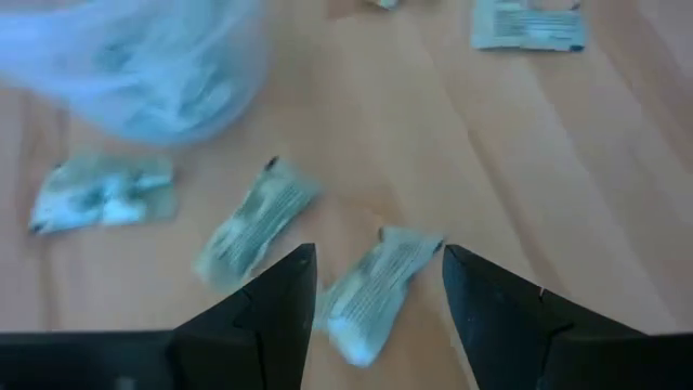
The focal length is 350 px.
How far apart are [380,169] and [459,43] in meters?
0.082

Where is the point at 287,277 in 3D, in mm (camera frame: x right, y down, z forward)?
(-14, 18, 80)

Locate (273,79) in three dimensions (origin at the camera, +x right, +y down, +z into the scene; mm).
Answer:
(-37, -57, 168)

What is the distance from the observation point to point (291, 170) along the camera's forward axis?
15.3 centimetres

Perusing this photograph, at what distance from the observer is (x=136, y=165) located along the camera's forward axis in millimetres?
147

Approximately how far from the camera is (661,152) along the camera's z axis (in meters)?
0.165

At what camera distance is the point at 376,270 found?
0.137m

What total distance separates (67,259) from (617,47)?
27.9 cm

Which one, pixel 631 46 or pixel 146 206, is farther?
pixel 631 46

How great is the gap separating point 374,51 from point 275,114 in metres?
0.059

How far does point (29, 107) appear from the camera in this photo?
15.9 centimetres

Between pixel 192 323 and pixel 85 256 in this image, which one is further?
pixel 85 256

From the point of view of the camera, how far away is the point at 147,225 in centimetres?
14.5

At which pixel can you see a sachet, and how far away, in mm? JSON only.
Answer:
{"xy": [373, 293], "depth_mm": 135}

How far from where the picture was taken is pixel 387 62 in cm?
17.4

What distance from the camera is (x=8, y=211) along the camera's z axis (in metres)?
0.145

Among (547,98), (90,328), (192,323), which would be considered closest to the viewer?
(192,323)

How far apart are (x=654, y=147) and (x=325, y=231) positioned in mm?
162
